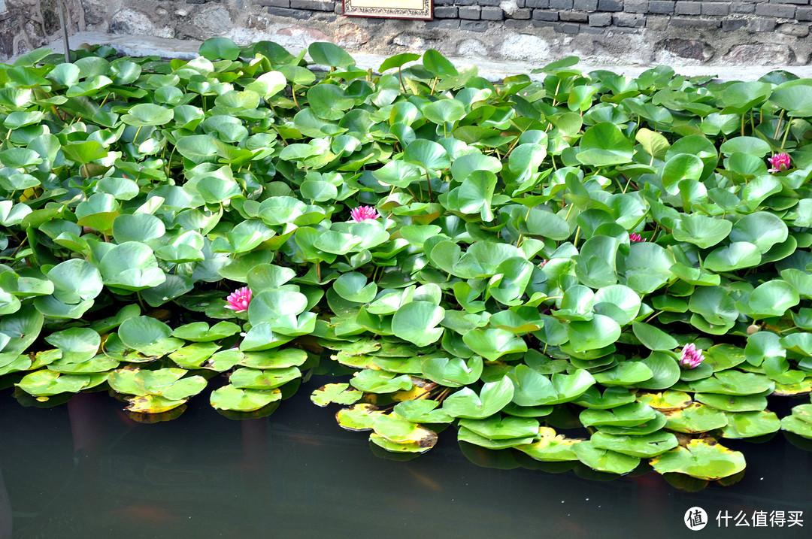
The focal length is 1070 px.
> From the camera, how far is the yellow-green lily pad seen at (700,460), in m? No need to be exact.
2.94 meters
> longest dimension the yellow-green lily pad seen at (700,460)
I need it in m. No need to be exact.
0.25 meters
